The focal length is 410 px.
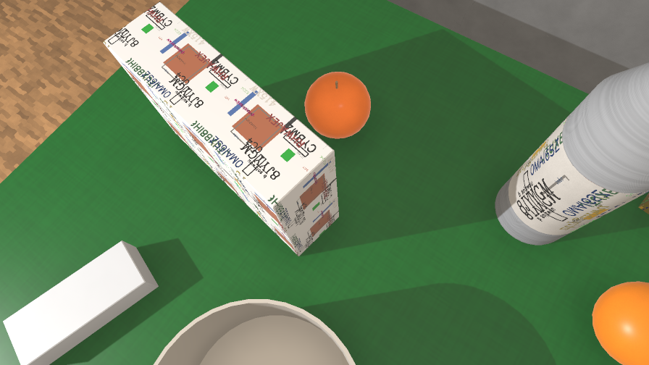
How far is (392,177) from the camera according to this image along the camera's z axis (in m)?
0.459

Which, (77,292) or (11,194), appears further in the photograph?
(11,194)

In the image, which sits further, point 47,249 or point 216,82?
point 47,249

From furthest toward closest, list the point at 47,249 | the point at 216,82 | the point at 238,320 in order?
the point at 47,249 → the point at 238,320 → the point at 216,82

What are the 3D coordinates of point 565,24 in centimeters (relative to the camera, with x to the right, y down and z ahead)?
(37.6, -24.7, 64.1)

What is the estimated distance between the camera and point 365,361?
15.34 inches

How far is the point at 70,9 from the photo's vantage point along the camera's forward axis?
1.507 metres

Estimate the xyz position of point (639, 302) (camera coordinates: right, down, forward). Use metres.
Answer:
(0.259, 0.098, 0.337)

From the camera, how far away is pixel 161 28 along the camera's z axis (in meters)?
0.350

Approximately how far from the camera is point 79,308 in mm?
392

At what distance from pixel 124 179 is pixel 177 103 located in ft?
0.670

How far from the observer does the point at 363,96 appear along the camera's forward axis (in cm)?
43.4

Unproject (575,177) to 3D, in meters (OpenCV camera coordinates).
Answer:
(0.182, -0.004, 0.297)

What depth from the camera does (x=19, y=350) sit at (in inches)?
14.98

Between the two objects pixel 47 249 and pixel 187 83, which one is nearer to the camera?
pixel 187 83

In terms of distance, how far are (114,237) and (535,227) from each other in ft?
1.421

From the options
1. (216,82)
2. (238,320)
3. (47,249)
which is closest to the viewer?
(216,82)

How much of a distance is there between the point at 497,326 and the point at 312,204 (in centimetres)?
21.9

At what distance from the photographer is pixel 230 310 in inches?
13.21

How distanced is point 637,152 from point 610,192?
4.8cm

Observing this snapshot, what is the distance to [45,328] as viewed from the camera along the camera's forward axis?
38.7cm

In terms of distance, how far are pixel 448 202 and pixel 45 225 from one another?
0.448 metres

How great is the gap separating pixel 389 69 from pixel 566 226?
0.888 ft
